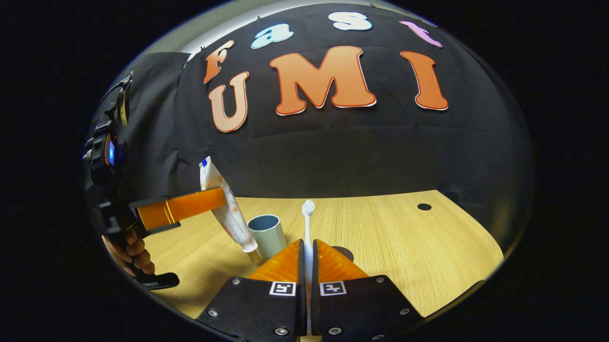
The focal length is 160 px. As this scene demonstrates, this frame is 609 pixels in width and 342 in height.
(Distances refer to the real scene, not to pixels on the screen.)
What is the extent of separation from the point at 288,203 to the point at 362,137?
1.323ft

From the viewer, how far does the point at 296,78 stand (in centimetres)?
47.0

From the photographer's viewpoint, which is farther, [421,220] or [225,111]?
[225,111]

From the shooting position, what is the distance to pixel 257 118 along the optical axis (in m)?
0.59

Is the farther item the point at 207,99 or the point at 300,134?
the point at 207,99

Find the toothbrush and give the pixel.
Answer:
(307,223)

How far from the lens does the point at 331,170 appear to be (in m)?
0.57

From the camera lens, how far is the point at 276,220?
31.4 centimetres

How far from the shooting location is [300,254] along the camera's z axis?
0.11 metres

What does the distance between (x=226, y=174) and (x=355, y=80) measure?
78.6cm

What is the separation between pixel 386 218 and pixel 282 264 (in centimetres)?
38.4

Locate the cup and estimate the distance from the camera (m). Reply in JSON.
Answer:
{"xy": [267, 234], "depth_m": 0.272}

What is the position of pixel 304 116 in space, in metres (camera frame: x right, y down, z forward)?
(-0.005, -0.245, 0.522)

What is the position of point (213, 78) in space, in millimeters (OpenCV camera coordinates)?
(-542, -649, 592)

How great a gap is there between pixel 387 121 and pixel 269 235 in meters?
0.51

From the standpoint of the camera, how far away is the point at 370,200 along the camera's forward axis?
51.7 centimetres

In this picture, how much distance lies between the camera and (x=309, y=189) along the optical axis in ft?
2.06

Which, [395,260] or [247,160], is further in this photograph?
[247,160]

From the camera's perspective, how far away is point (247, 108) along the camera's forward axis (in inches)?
23.11
